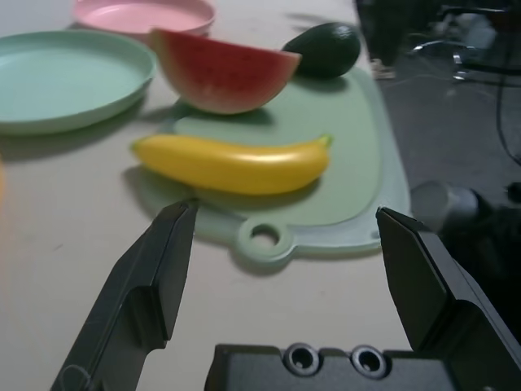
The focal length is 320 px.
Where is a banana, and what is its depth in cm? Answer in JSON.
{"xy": [233, 162], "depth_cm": 21.0}
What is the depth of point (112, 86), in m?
0.330
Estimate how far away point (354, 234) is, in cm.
20.9
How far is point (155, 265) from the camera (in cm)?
8.5
